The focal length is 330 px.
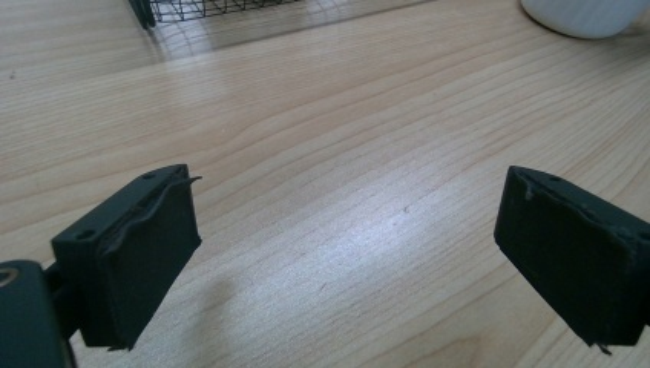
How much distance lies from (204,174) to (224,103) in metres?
0.04

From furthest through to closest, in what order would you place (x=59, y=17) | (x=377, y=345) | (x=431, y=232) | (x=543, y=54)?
1. (x=543, y=54)
2. (x=59, y=17)
3. (x=431, y=232)
4. (x=377, y=345)

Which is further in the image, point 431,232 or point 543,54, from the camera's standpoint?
point 543,54

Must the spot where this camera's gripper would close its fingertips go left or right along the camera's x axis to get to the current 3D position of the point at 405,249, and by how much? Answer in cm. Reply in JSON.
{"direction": "right", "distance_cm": 2.3}

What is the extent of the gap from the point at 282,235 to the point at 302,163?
0.04 m

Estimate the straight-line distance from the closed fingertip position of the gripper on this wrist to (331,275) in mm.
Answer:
36

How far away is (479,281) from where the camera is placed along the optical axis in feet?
0.43

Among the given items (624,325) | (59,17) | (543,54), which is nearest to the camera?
(624,325)

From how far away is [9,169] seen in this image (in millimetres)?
136

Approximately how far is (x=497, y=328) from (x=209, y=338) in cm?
10.2

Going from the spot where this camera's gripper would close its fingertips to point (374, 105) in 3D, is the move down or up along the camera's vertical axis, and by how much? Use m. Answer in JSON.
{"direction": "up", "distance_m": 0.045}

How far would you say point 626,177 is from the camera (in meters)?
0.17

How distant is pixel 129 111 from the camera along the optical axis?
161 millimetres

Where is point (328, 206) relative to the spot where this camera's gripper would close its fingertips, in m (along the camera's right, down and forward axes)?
(-0.008, 0.007, 0.032)

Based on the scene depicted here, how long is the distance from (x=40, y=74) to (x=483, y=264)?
0.23 metres

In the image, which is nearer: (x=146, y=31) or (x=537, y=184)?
(x=537, y=184)

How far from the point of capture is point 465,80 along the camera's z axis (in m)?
0.20

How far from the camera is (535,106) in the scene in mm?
198

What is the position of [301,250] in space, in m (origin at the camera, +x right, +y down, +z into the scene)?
(-0.009, 0.026, 0.131)

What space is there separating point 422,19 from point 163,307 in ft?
0.80

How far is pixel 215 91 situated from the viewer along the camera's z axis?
17.6 centimetres

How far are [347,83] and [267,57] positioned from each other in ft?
0.17

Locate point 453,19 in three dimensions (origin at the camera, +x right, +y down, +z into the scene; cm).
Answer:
(9.6, -12.4, 24.8)

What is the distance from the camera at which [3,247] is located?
0.389 feet

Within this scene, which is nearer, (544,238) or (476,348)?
(544,238)

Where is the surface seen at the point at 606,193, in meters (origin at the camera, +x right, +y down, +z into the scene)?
(0.140, 0.005, 0.164)

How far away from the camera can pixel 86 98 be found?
16.3 cm
